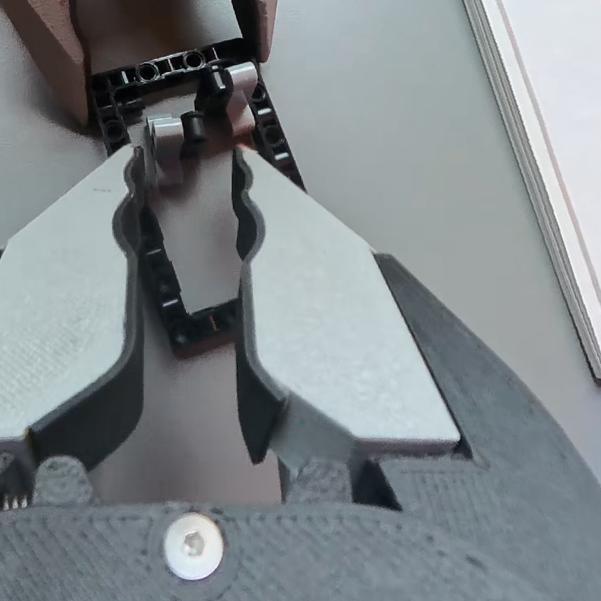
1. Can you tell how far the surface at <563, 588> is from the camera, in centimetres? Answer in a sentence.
The surface at <563, 588> has a depth from the camera of 6 cm.
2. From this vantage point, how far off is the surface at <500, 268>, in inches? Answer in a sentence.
The surface at <500, 268> has a depth from the camera of 7 in.
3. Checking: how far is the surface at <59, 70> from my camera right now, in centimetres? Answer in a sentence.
From where the picture was taken, the surface at <59, 70> is about 12 cm away.
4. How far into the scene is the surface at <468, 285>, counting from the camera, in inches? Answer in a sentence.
Along the camera's viewing axis, the surface at <468, 285> is 7 in out.
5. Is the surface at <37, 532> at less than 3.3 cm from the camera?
No
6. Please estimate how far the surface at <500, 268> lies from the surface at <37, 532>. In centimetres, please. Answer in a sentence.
Going straight from the surface at <500, 268> to the surface at <37, 532> covers 17 cm.
